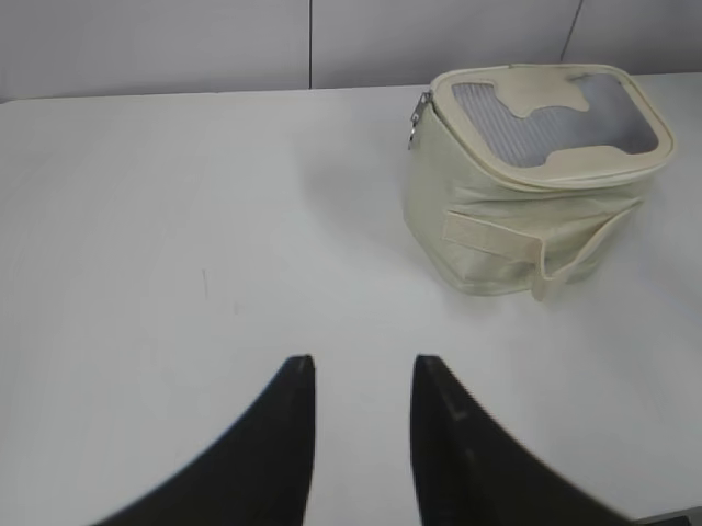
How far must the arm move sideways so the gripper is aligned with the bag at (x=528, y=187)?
4.8 inches right
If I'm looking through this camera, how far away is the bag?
15.1 inches
